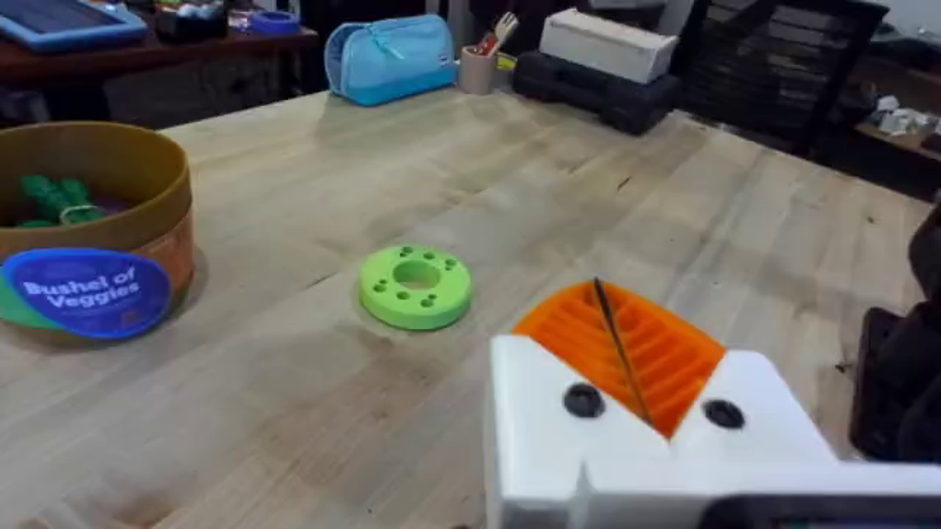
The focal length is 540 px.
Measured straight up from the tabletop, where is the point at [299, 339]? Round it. It's 0 cm up.
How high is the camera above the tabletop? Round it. The camera is at 29 cm.
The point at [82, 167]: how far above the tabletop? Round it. It's 7 cm up.
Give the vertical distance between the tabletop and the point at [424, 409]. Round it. Its height is 0 cm.
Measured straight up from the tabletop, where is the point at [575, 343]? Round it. Its height is 21 cm.
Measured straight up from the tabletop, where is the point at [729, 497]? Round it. It's 23 cm up.
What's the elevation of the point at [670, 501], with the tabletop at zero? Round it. It's 22 cm up.
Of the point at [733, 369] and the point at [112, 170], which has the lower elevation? It's the point at [112, 170].
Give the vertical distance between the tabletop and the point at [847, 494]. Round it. Its height is 23 cm.
